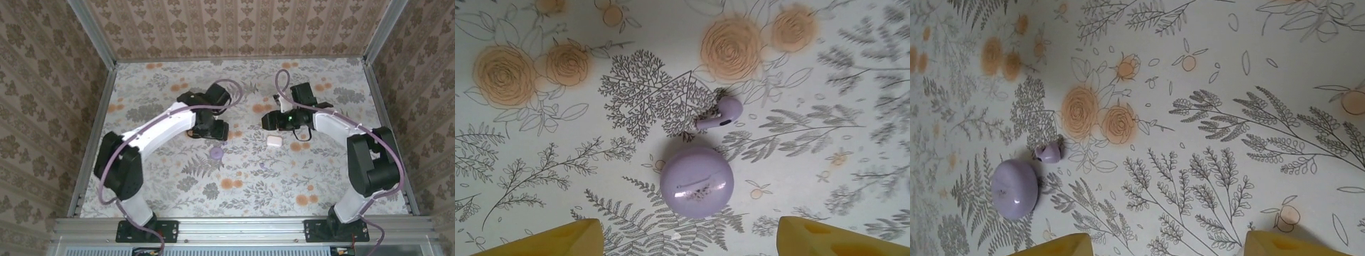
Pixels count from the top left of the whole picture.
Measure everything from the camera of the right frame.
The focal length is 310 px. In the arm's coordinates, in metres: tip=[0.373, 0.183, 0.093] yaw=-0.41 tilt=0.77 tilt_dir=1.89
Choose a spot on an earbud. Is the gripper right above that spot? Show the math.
Earbud: at (1050, 150)
Going straight down, the gripper lands at: (1250, 210)
Offset right in the picture: about -0.149 m
Offset up in the picture: about 0.035 m
Picture right, in the arm's axes = (cos(yaw), sin(yaw)) = (cos(-0.41), sin(-0.41)) = (0.917, -0.399)
Picture up, in the arm's axes = (-sin(yaw), cos(yaw)) = (0.399, 0.917)
Move = offset right * picture right + offset up * picture up = -0.149 * (0.917, -0.399) + 0.035 * (0.399, 0.917) = (-0.123, 0.092) m
New position = tip + move = (0.373, 0.183) + (-0.123, 0.092) = (0.250, 0.275) m
Length of the move = sqrt((-0.123)^2 + 0.092^2) = 0.154 m
Lined up (within 0.02 m)? 0.154 >= 0.02, so no
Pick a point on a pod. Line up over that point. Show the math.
Pod: at (1015, 188)
Going straight down, the gripper lands at: (1250, 210)
Offset right in the picture: about -0.181 m
Offset up in the picture: about 0.007 m
Picture right, in the arm's axes = (cos(yaw), sin(yaw)) = (cos(-0.41), sin(-0.41)) = (0.917, -0.399)
Picture up, in the arm's axes = (-sin(yaw), cos(yaw)) = (0.399, 0.917)
Move = offset right * picture right + offset up * picture up = -0.181 * (0.917, -0.399) + 0.007 * (0.399, 0.917) = (-0.163, 0.079) m
New position = tip + move = (0.373, 0.183) + (-0.163, 0.079) = (0.210, 0.262) m
Length of the move = sqrt((-0.163)^2 + 0.079^2) = 0.181 m
Lined up before moving (within 0.02 m)? 0.181 >= 0.02, so no
